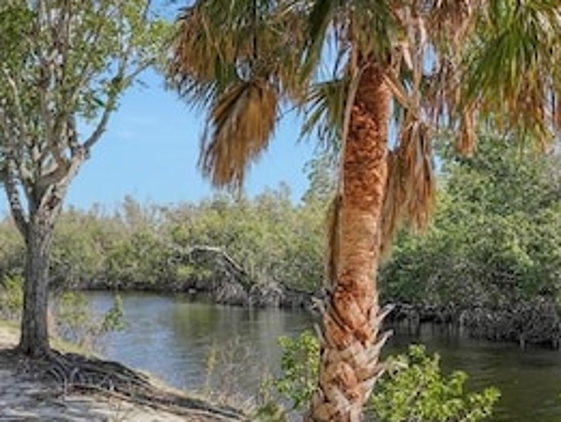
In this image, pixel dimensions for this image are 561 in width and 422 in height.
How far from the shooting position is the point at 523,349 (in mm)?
24175

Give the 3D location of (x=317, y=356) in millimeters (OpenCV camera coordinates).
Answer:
(405, 1693, 9187)

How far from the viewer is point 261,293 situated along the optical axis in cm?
3737

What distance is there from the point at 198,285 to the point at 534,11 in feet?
131

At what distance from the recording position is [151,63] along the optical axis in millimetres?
9716

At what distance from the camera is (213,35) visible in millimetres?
7290

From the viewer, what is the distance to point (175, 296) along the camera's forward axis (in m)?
45.9

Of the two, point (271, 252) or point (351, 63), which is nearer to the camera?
point (351, 63)

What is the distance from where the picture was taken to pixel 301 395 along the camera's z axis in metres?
9.45

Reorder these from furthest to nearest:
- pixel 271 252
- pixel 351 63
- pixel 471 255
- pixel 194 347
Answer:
1. pixel 271 252
2. pixel 471 255
3. pixel 194 347
4. pixel 351 63

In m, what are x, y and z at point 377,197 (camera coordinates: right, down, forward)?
(0.82, -0.11, 7.28)

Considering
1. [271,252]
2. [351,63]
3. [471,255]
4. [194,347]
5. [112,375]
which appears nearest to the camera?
[351,63]

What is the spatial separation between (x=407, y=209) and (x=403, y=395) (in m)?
2.00

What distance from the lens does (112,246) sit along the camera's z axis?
52052mm

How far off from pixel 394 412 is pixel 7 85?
19.2 ft

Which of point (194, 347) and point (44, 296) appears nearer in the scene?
point (44, 296)

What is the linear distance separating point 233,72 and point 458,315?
21515 mm

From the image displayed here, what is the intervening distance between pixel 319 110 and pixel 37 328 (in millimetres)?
4325

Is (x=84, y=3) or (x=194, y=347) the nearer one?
(x=84, y=3)

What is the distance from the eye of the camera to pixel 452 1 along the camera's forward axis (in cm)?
697

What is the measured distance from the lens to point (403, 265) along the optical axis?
2912cm

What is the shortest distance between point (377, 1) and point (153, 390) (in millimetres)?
4765

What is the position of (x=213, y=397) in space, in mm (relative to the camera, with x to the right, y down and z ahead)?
(-955, 2690, 11115)
